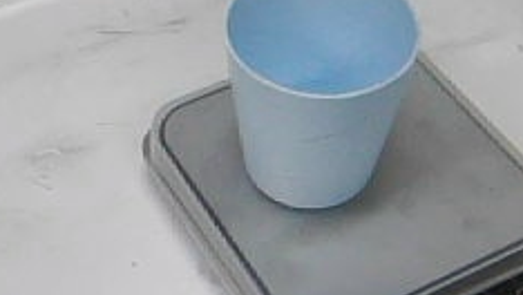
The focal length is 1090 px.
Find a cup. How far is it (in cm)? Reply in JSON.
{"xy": [322, 39], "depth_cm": 45.6}
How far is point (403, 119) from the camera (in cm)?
50.1
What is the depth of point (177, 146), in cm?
48.9
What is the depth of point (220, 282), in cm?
48.6
